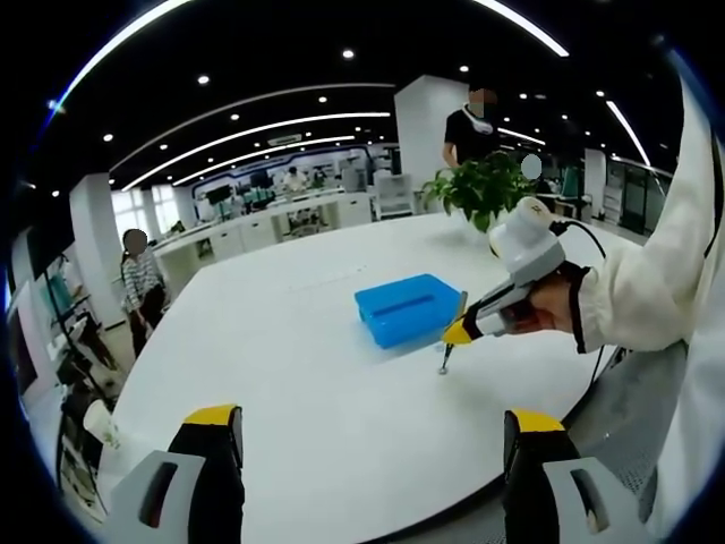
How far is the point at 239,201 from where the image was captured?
15.319ft

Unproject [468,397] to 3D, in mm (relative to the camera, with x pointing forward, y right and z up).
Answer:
(278, 122, -135)

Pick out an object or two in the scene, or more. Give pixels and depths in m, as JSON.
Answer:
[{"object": "potted plant", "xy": [483, 187], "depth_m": 0.608}]

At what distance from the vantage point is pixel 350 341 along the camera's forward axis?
0.409 metres

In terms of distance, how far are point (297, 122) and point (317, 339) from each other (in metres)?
5.243

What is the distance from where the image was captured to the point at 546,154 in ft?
12.907

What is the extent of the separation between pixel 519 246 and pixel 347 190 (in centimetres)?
342.9

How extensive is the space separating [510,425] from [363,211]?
9.383 feet

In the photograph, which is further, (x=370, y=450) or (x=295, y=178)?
(x=295, y=178)

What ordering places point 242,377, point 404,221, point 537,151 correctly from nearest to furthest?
point 242,377 → point 404,221 → point 537,151

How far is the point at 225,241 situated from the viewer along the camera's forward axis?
90.10 inches

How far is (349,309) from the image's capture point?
1.631ft

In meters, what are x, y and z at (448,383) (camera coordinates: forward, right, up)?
(0.304, 0.100, -0.123)

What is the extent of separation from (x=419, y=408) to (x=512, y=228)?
23.4cm

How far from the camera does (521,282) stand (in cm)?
20.7

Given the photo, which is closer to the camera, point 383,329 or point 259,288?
point 383,329

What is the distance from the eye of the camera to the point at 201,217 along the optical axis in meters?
4.503

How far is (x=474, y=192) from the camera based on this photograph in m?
0.670
